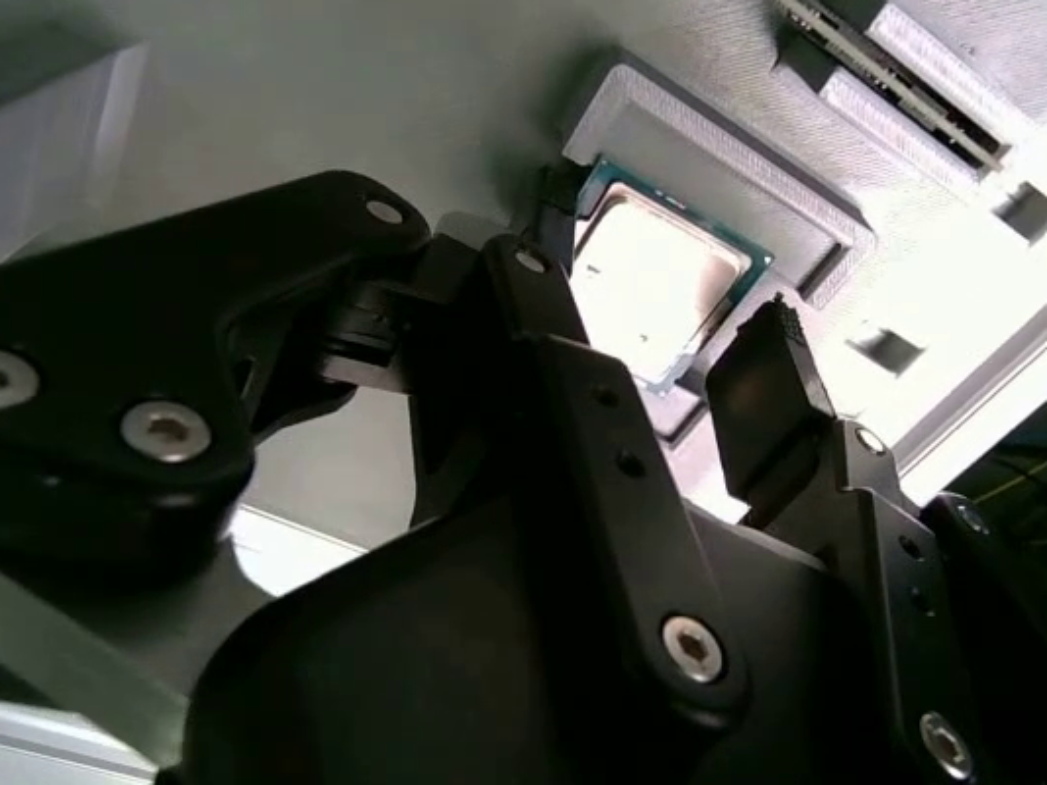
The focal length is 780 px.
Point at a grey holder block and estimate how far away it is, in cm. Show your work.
Location: (59, 93)
Edge pixels: (61, 28), (61, 220)
Apparent span = 220 - 28 = 192 px
Real span ~ 3.1 cm
Distance = focal length * real span / apparent span = 780 * 3.1 / 192 = 12.6 cm
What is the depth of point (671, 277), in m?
0.144
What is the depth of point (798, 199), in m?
0.138
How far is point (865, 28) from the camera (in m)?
0.109
